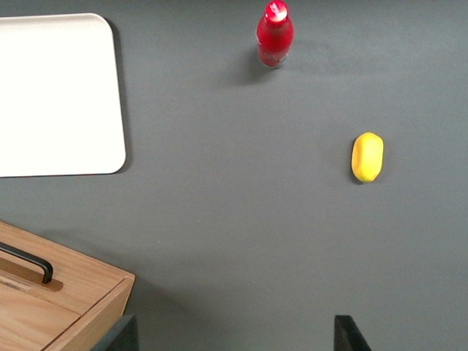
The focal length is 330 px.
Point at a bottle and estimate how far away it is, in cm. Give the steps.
Location: (275, 28)
Edge pixels: (256, 33), (293, 33)
Size in pixels = 293 − 256 = 37 px
Physical size ≈ 4.9 cm
Distance from the camera = focal length × physical size / size in pixels = 330 × 4.9 / 37 = 43.7 cm
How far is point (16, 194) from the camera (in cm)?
61.9
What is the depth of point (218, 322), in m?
0.658
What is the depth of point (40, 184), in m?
0.614
